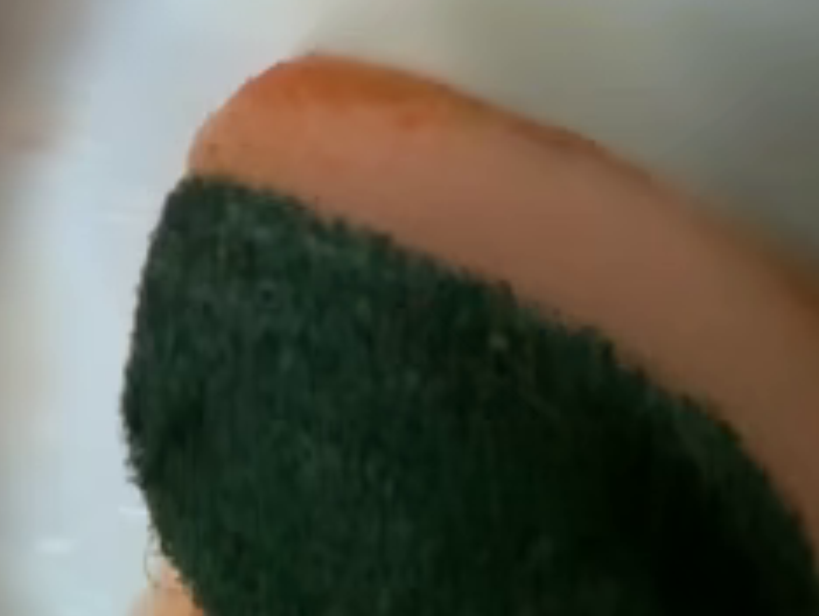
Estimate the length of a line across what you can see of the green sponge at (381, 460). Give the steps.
Real size ≈ 4.1 cm
Opposite edges: (145, 492), (714, 417)
Apparent size = √((714 − 145)² + (492 − 417)²) = 574 px
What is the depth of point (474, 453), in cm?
7.5
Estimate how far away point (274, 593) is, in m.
0.07
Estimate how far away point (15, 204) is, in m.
0.09
